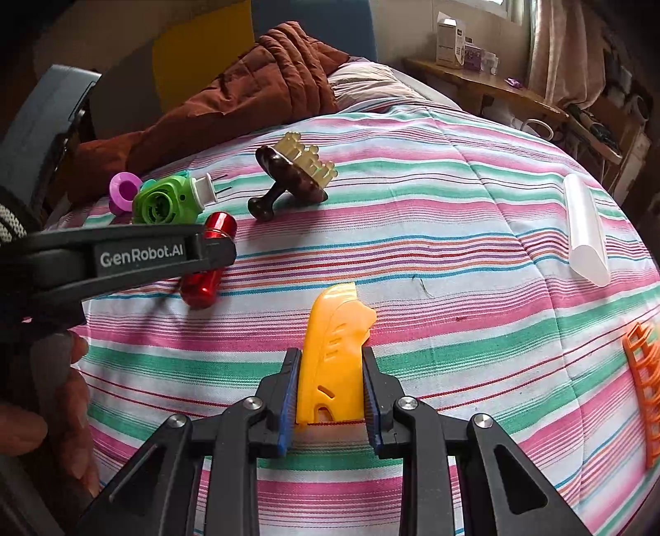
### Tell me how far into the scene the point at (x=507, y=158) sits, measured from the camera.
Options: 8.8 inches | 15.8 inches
8.8 inches

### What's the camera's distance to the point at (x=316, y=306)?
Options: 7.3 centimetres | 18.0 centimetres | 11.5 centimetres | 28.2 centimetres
11.5 centimetres

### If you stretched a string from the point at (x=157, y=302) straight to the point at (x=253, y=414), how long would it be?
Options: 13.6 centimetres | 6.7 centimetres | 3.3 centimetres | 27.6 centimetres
13.6 centimetres

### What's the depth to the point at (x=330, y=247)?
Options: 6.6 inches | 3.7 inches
6.6 inches

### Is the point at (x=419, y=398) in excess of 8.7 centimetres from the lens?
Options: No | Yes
Yes

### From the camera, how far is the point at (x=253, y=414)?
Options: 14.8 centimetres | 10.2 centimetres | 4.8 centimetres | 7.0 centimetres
7.0 centimetres

